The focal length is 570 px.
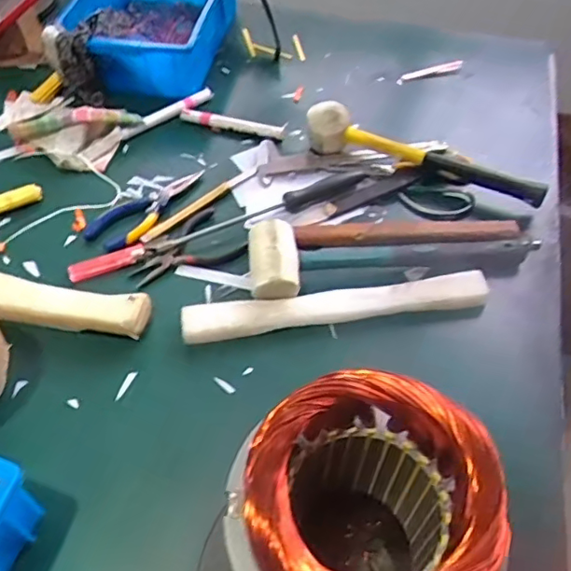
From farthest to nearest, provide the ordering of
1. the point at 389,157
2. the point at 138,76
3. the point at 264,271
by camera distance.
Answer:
the point at 138,76 > the point at 389,157 > the point at 264,271

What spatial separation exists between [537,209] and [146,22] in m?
0.653

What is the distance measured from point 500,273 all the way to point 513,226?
60 millimetres

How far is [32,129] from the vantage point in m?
0.708

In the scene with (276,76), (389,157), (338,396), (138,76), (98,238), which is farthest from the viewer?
(276,76)

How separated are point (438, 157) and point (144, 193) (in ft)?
1.165

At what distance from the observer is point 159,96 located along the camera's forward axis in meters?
0.798

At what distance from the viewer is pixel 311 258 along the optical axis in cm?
57.8

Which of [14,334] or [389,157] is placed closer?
[14,334]

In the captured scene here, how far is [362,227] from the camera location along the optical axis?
632 millimetres

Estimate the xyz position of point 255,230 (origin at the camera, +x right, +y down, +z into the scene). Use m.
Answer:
(-0.031, -0.055, 0.574)

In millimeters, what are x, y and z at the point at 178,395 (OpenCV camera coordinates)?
(-97, 99, 515)

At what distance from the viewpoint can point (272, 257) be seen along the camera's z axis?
55.2 cm

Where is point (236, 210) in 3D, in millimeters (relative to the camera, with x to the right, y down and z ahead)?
(-58, -88, 671)

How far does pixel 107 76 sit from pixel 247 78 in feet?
0.711

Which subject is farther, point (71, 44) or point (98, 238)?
point (71, 44)

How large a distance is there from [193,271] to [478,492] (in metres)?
0.383

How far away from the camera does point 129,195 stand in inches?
26.71

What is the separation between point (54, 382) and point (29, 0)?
0.554 m

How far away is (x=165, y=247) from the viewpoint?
60.8 cm

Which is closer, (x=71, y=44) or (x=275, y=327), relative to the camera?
(x=275, y=327)

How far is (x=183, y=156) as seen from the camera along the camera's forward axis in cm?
74.0

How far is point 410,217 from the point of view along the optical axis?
65.2cm
